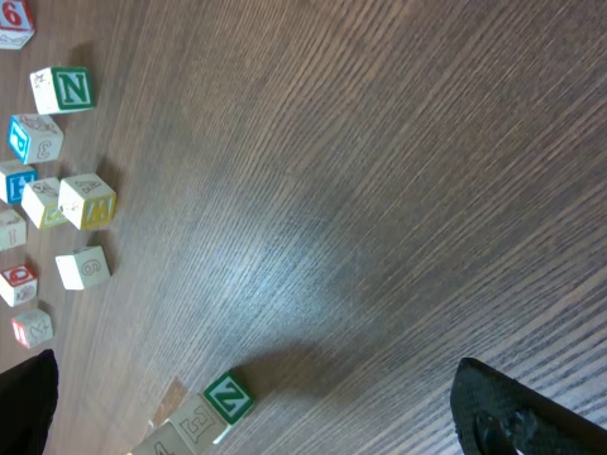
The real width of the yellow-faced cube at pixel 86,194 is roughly 43 mm.
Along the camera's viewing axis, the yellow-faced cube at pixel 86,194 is 308 mm out.
